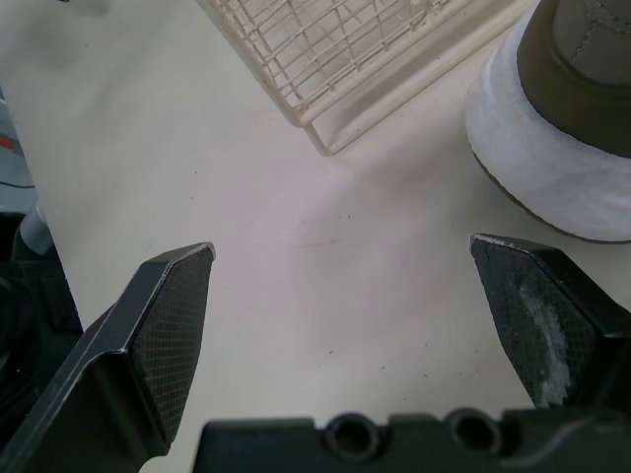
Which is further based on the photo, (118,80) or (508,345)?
(118,80)

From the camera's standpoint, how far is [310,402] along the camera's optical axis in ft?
0.487

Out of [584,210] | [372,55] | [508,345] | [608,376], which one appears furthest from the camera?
[372,55]

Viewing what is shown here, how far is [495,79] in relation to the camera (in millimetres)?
128

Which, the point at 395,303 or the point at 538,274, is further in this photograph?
the point at 395,303

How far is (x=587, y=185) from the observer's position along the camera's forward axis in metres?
0.115

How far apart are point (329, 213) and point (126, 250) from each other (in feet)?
0.375

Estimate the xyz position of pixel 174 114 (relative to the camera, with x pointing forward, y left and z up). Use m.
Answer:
(0.221, 0.082, 0.070)

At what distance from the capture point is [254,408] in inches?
6.11

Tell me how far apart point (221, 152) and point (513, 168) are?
0.138 m

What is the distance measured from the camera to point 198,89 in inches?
8.64

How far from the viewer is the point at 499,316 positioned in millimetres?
88

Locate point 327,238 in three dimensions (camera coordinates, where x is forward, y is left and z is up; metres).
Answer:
(0.167, -0.005, -0.001)

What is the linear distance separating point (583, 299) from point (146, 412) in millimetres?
76

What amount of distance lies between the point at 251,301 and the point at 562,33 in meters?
0.142

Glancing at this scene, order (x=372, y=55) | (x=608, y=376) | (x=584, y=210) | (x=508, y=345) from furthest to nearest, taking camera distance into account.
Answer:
1. (x=372, y=55)
2. (x=584, y=210)
3. (x=508, y=345)
4. (x=608, y=376)

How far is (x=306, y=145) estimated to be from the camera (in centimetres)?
18.4

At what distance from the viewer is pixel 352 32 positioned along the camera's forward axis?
0.629 feet

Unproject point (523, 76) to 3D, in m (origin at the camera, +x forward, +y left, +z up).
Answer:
(0.115, -0.063, 0.048)

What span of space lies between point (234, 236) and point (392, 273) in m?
0.078

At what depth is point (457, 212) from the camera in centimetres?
15.0

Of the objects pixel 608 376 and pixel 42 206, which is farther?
pixel 42 206

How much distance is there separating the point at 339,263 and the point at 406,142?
0.197 feet
